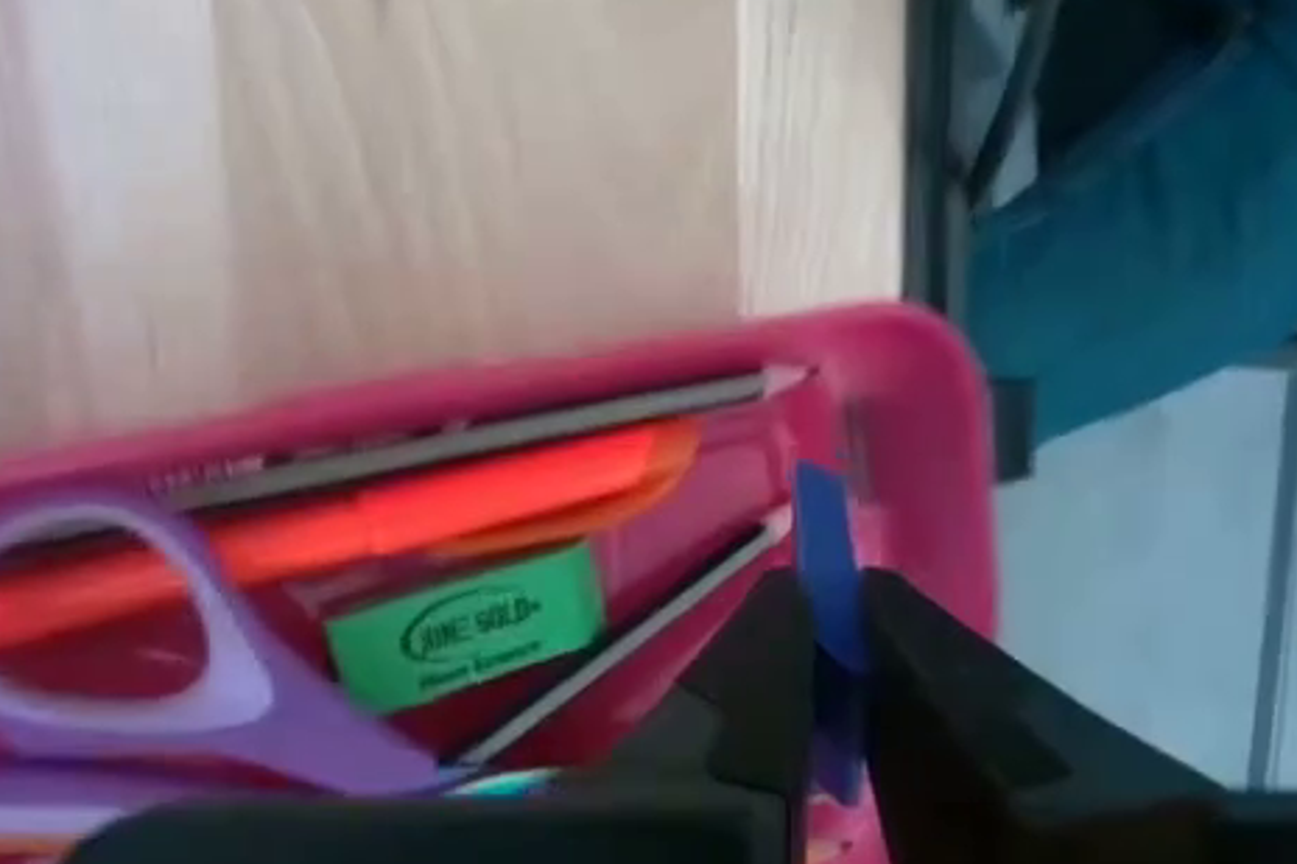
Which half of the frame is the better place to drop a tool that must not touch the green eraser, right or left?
Right
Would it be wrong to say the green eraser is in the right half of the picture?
Yes
